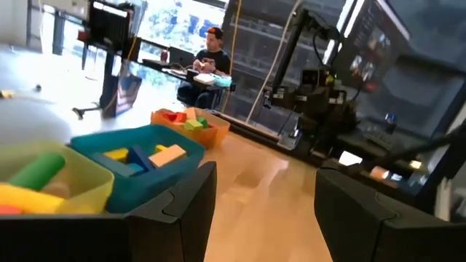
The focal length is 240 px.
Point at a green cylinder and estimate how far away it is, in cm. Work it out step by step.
Pixel: (38, 173)
Edge pixels: (30, 163), (46, 183)
Size in the image = sqrt((46 - 30)**2 + (183 - 163)**2) = 26 px
Actual size ~ 3.1 cm
Distance = focal length * actual size / size in the image = 240 * 3.1 / 26 = 28.6 cm
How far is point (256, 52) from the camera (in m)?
3.447
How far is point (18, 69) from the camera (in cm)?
316.9
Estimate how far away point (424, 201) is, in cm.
65.1
